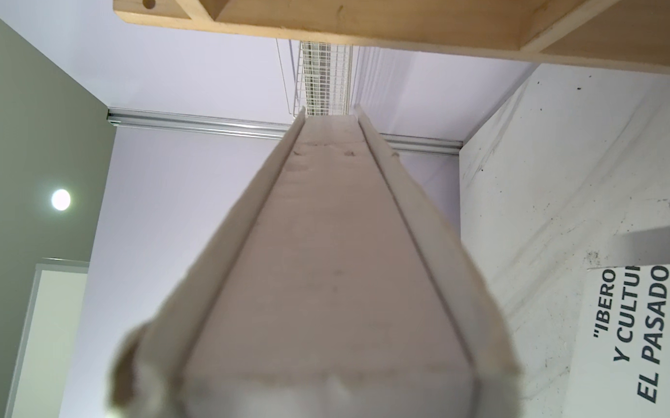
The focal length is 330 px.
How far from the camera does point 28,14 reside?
0.577m

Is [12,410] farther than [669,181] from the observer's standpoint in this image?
Yes

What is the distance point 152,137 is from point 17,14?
34.4 cm

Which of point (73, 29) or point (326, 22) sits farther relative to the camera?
point (73, 29)

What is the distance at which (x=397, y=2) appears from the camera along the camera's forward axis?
0.216 meters

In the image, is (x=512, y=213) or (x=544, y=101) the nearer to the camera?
(x=544, y=101)

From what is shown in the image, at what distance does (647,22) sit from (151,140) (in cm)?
96.9

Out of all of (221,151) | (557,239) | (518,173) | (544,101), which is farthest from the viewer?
(221,151)

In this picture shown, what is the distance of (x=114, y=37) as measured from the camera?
0.617 m

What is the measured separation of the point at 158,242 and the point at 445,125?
776 mm

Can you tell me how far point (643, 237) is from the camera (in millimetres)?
339

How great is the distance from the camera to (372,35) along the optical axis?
216 mm

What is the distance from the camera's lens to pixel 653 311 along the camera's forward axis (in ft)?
0.857

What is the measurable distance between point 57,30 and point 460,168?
885mm

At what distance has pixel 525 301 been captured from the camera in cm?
53.3

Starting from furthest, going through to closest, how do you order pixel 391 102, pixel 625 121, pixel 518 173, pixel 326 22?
pixel 391 102 → pixel 518 173 → pixel 625 121 → pixel 326 22

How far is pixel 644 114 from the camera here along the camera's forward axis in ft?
1.150

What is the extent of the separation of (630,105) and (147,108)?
96.4cm

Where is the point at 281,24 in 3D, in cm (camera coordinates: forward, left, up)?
(21.6, 3.4, 11.1)

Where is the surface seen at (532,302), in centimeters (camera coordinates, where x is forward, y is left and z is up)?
(51.5, -31.7, -14.0)

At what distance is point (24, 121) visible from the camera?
172.9 centimetres

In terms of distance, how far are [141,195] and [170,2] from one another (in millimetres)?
761

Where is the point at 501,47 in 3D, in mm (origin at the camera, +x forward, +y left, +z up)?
(217, -110, 99)
